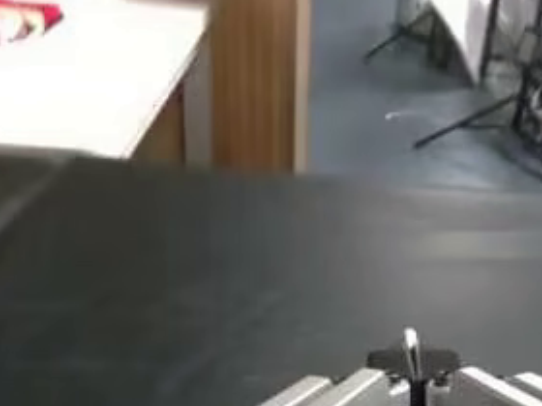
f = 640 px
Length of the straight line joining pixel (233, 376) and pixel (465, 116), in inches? Approx. 98.5 in
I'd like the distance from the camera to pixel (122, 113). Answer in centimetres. Approx. 57.6 cm
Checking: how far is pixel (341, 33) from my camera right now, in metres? Approx. 3.560 m
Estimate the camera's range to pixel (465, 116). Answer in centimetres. Approx. 261.2 cm
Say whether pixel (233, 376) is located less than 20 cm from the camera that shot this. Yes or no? No
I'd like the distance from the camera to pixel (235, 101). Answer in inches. Approx. 40.9 in
